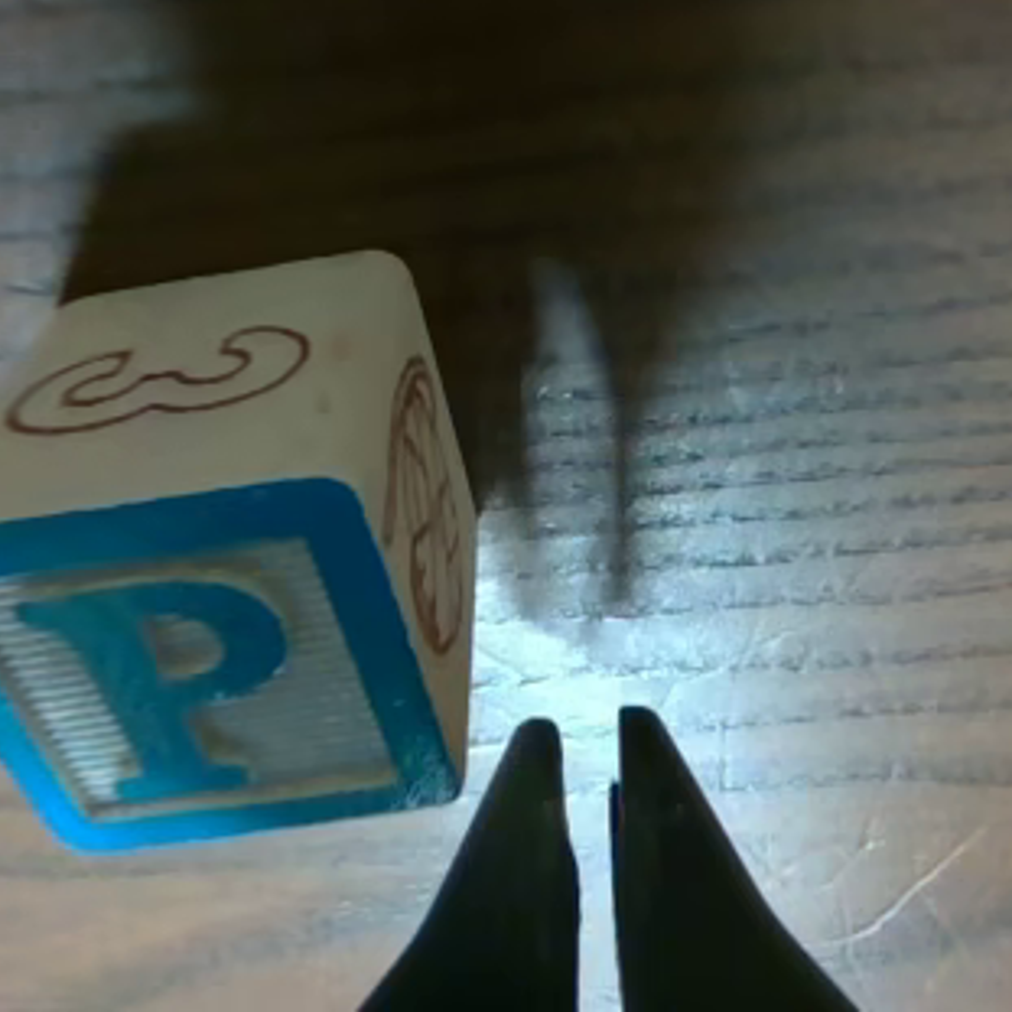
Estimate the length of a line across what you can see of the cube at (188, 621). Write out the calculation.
Physical size ≈ 4.1 cm
Edges: (136, 292), (222, 835)
Size in the image = √((222 − 136)² + (835 − 292)²) = 550 px
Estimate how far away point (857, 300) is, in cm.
8.7
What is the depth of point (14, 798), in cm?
11.8
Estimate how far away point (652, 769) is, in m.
0.081
